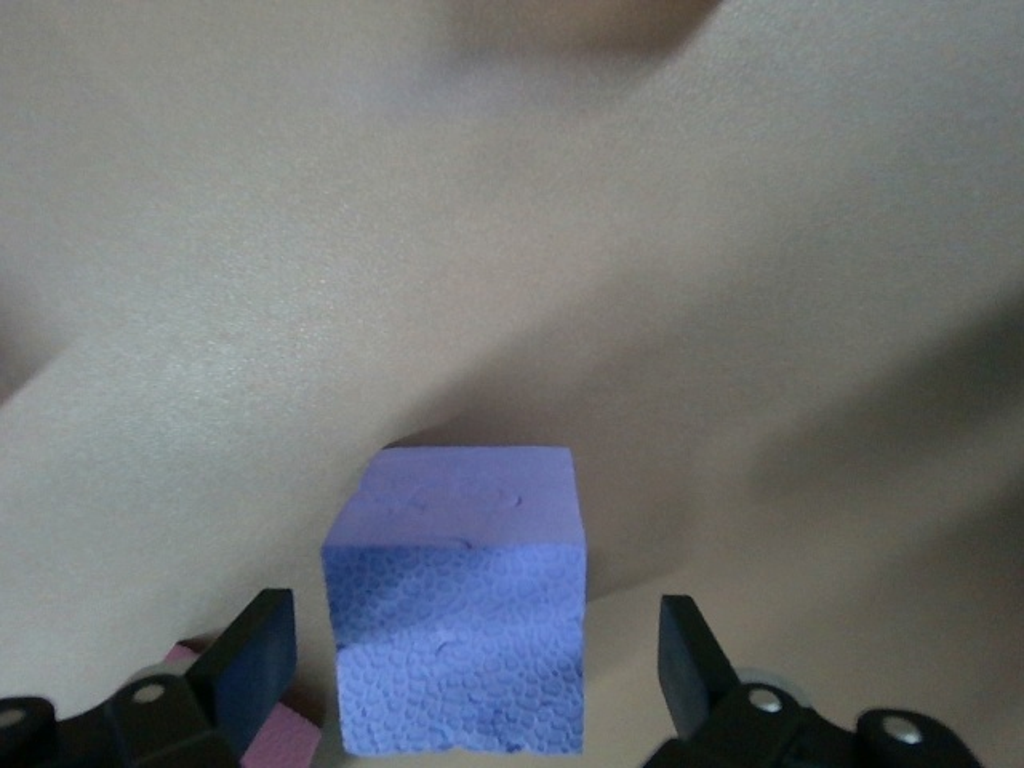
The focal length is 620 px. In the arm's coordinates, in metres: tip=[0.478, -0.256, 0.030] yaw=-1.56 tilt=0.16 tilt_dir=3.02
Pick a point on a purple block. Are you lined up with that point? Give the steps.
Purple block: pixel (456, 626)
Spot straight below the gripper: (478, 625)
Error right in the image ≈ -0.003 m
Error up in the image ≈ 0.015 m
Image right, in the arm's axes = (cos(yaw), sin(yaw)) = (cos(-1.56), sin(-1.56)) = (0.011, -1.000)
Image up, in the arm's axes = (-sin(yaw), cos(yaw)) = (1.000, 0.011)
Move = error right × image right + error up × image up = -0.003 × (0.011, -1.000) + 0.015 × (1.000, 0.011) = (0.015, 0.003) m
Goal = tip + move = (0.478, -0.256) + (0.015, 0.003) = (0.493, -0.253) m
Length of the move = √(0.015² + 0.003²) = 0.015 m
Lined up (within 0.02 m)? 0.015 < 0.02, so yes
